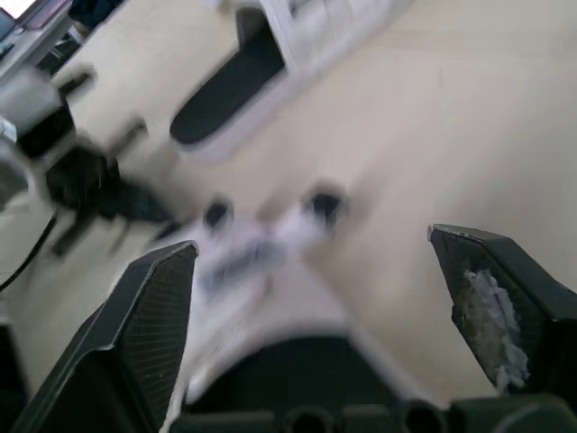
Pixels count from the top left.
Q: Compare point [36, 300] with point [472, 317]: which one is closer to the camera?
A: Point [472, 317].
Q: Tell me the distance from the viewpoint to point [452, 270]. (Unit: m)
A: Roughly 0.089 m.
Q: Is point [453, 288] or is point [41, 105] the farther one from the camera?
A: Point [41, 105].
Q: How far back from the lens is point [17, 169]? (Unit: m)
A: Roughly 0.269 m.
